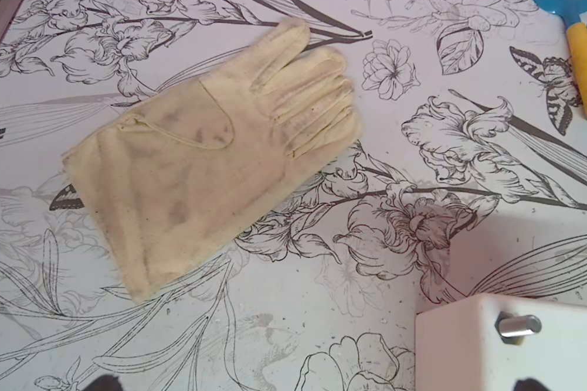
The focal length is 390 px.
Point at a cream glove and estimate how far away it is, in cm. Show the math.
Position in the image: (214, 155)
Endpoints: (99, 230), (345, 63)
Span in the image = sqrt((345 - 99)**2 + (230 - 63)**2) = 297 px
Real span ~ 23.7 cm
Distance = focal length * real span / span in the image = 390 * 23.7 / 297 = 31.1 cm
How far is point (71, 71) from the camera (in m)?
0.350
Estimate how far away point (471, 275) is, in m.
0.307
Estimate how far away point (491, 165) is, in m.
0.345
